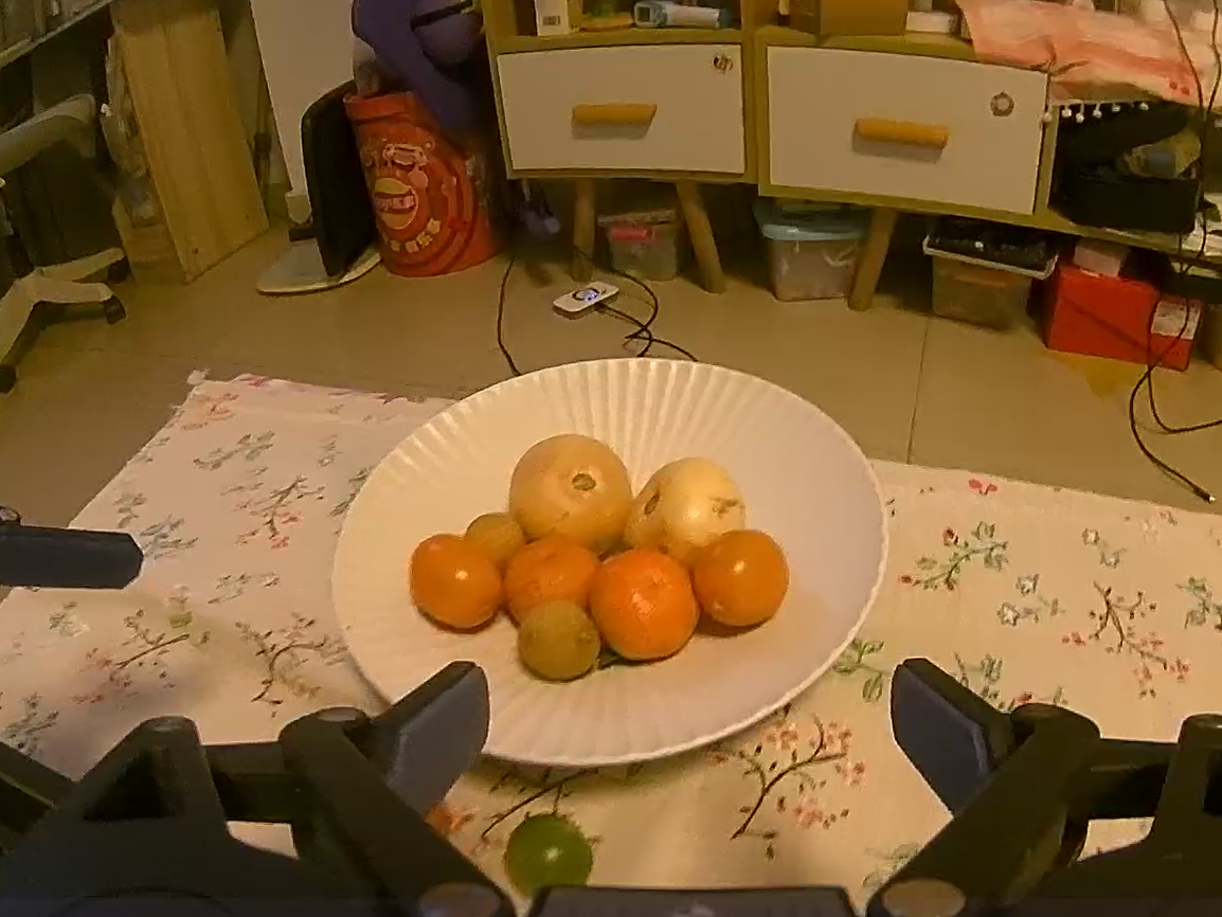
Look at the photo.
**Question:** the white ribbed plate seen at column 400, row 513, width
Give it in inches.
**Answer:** 8.1in.

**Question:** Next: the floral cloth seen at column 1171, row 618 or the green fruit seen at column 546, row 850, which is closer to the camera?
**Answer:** The green fruit.

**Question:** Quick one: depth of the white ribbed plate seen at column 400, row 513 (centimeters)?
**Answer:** 31.1cm.

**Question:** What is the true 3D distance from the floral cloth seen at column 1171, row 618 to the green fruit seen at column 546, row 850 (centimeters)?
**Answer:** 25.6cm.

